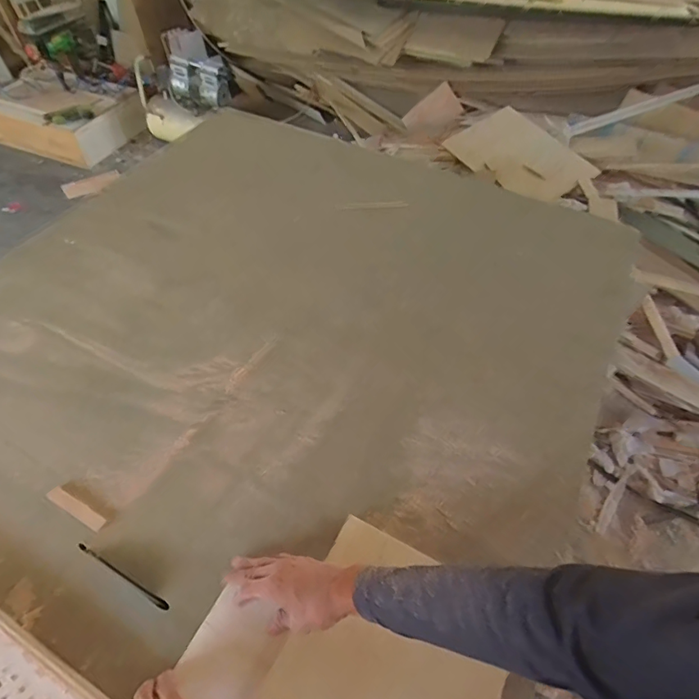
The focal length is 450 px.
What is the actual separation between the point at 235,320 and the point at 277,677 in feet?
1.927

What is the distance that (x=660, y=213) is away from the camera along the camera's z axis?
1.618 m

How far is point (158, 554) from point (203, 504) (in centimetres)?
8.3

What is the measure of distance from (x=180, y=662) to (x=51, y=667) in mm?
147

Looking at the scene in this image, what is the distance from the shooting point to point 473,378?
782 millimetres

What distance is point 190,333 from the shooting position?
83.1 cm

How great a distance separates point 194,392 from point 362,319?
0.343 meters

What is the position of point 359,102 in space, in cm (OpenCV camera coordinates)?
(5.3, -125.5, 228.5)

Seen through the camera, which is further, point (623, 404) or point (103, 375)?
point (623, 404)

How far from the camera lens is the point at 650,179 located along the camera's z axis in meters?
1.629

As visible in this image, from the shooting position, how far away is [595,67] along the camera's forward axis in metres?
1.690

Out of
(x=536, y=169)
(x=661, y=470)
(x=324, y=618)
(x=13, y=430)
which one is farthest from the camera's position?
(x=536, y=169)

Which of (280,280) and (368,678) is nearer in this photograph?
(368,678)

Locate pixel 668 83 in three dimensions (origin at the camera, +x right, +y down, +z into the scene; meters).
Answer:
(1.193, -0.996, 1.683)

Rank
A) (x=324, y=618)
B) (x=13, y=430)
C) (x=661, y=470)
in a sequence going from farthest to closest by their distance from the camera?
(x=661, y=470), (x=13, y=430), (x=324, y=618)

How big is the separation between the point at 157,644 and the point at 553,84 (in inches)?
90.06

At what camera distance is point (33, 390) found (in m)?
0.741

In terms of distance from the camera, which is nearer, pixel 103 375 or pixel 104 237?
pixel 103 375

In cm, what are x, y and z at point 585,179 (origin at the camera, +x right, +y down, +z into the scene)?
(79.6, -57.3, 151.6)

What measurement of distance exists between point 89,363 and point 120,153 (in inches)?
79.74

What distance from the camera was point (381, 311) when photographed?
0.893 meters

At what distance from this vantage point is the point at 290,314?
0.909 meters

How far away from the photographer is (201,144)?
1238 millimetres
